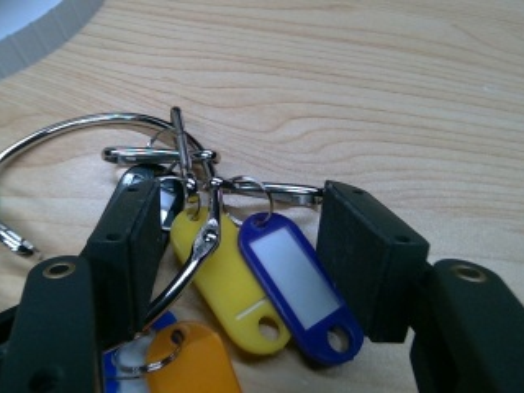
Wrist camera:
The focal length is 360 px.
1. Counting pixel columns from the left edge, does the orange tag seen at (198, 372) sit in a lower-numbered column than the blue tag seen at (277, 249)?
yes
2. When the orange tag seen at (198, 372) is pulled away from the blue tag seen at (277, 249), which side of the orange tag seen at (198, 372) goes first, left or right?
left
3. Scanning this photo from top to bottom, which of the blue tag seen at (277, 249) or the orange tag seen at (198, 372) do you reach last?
the orange tag
